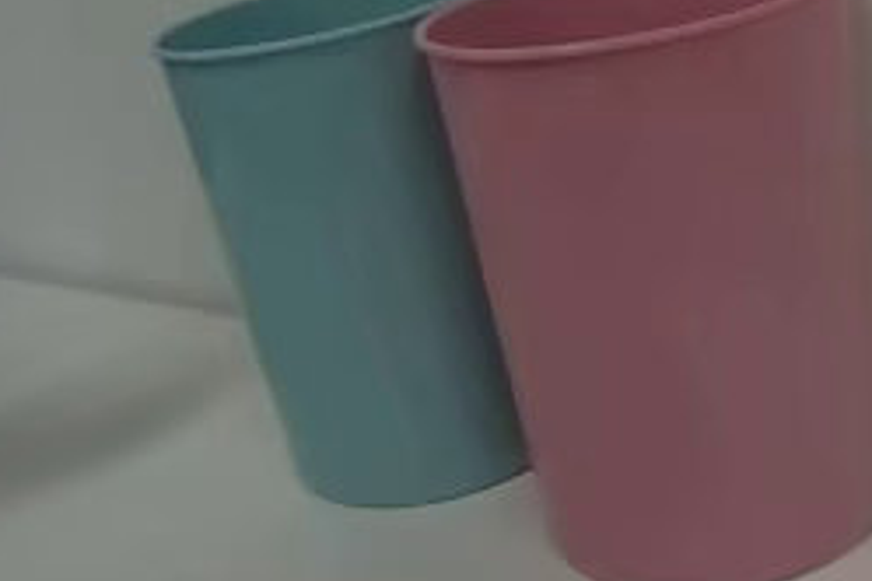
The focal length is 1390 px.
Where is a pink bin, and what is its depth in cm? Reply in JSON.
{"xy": [667, 215], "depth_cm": 47.2}
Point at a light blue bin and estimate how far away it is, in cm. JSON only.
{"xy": [330, 176], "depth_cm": 57.8}
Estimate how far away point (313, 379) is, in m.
0.638
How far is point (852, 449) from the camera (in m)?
0.546
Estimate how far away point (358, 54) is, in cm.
55.6
